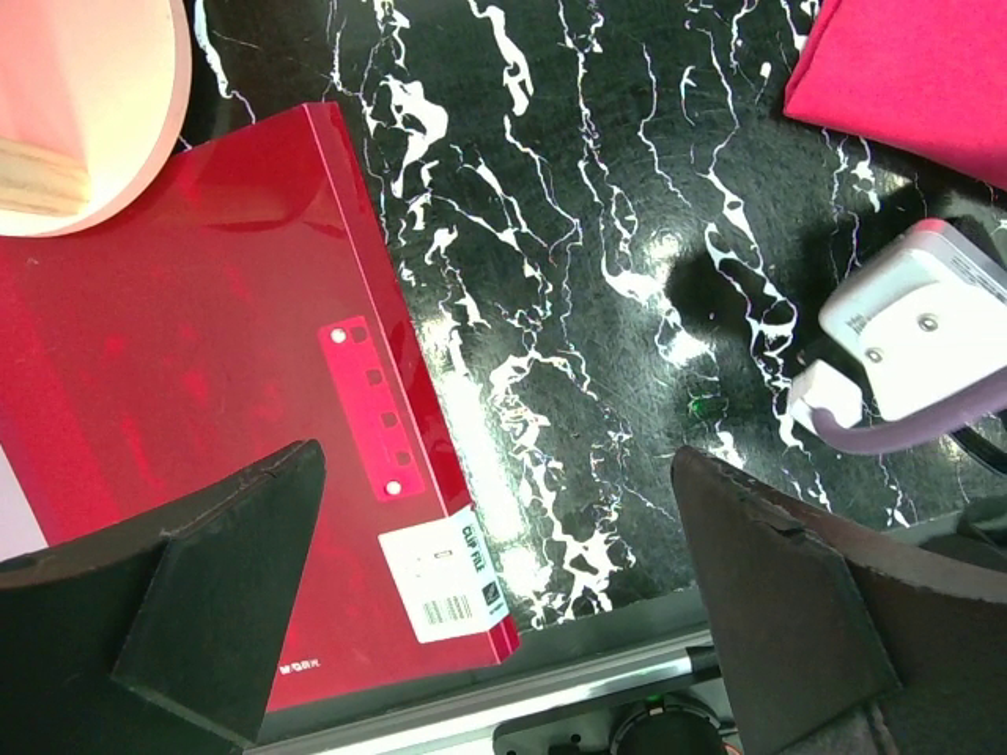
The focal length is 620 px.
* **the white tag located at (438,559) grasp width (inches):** 2.1
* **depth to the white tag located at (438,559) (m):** 0.338
